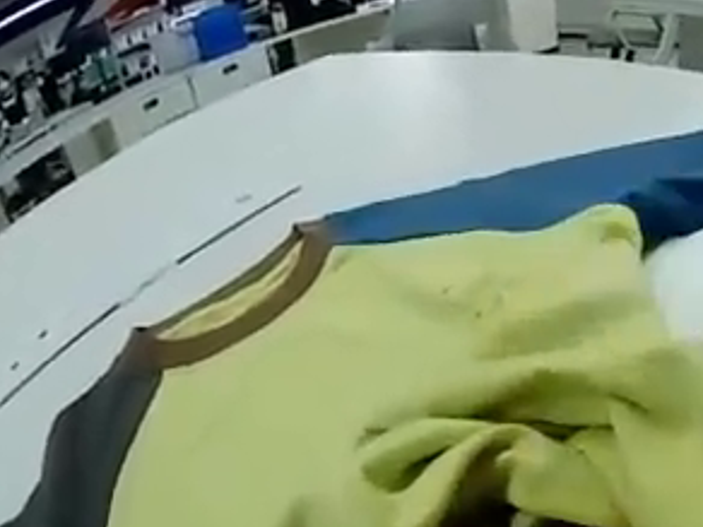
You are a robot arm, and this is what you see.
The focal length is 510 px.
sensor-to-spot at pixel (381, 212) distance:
31.5 centimeters
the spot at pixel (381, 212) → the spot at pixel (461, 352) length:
14.3 centimeters
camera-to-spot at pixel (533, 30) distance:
394.5 centimeters
